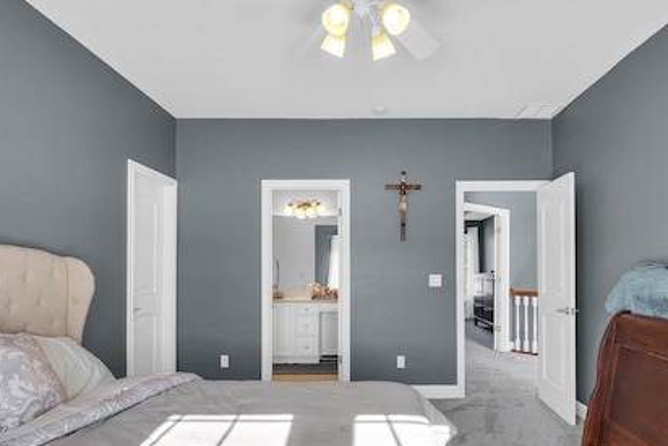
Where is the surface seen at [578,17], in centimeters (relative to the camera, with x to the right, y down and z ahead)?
(135, -112, 231)

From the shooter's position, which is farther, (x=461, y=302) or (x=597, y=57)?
(x=461, y=302)

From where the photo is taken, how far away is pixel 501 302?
5.91m

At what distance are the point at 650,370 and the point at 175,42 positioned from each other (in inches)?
127

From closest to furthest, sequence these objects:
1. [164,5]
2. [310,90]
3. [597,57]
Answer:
[164,5] → [597,57] → [310,90]

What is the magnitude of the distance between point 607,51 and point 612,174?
2.71 feet

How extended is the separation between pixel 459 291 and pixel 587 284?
3.54 feet

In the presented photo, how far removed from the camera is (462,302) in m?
3.89

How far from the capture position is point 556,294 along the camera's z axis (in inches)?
131

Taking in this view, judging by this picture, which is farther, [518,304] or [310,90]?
[518,304]

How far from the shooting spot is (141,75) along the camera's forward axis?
10.5 feet

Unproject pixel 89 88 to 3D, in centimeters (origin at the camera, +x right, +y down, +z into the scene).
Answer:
(-156, -85, 286)

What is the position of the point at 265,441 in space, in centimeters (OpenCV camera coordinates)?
(-24, 78, 145)

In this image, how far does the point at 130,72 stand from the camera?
10.4 feet

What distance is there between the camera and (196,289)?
13.1 feet

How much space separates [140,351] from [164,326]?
1.18 feet

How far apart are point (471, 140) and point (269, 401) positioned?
10.1ft

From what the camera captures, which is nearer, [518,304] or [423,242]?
[423,242]

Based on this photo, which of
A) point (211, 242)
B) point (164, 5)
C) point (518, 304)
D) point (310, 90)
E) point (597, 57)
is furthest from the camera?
point (518, 304)

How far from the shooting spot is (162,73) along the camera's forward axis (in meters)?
3.16

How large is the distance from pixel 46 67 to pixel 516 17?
2.62 metres

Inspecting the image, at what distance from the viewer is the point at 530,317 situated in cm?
568

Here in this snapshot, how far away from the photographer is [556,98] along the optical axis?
3422 mm
